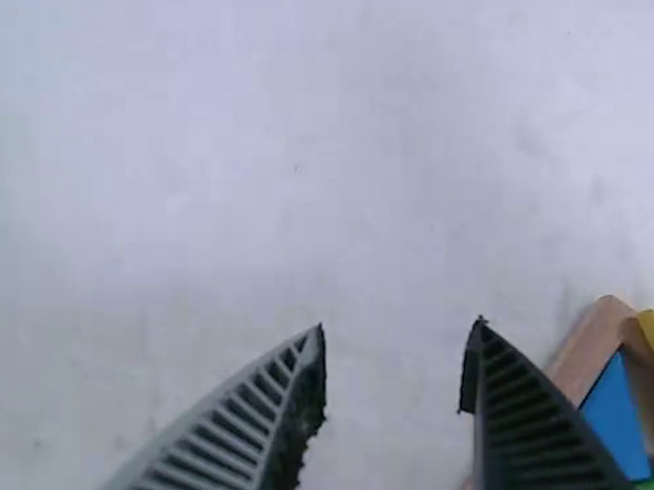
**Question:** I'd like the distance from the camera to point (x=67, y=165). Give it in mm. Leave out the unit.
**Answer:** 163

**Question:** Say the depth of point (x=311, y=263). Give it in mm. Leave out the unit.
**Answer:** 162

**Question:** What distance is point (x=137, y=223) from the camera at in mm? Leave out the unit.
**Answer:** 162

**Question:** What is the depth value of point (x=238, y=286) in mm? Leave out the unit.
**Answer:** 160

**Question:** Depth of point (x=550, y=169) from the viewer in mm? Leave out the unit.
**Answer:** 170

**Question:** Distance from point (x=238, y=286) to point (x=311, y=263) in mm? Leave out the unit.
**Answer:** 20

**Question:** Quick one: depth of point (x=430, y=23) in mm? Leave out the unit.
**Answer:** 175

